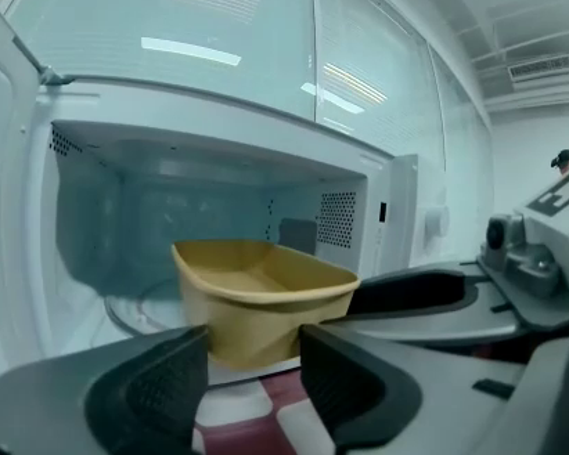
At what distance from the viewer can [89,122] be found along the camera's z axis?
0.095 metres

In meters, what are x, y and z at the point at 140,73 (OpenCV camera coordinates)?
(-0.350, -0.396, 0.382)

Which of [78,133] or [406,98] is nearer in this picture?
[78,133]

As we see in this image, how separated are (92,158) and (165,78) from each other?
0.415m

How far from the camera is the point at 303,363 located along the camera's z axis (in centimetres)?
9.3

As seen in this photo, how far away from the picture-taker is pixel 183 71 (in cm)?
43.6

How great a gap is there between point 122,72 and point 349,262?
65.2 cm

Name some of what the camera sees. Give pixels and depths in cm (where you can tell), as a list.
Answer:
- glass turntable (134,310)
- container (259,284): 17.9 cm

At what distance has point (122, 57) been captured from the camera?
1.147 ft

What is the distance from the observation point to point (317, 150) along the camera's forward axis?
0.188 m

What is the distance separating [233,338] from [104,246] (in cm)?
31.6

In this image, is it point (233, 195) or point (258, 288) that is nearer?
point (258, 288)

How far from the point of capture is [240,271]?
19.8 centimetres

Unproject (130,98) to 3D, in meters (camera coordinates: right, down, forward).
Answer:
(-0.102, -0.090, 0.106)

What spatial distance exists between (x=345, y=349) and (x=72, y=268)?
0.860 ft

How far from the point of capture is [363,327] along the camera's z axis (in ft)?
0.337

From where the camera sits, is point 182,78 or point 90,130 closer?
point 90,130

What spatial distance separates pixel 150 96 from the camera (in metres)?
0.113
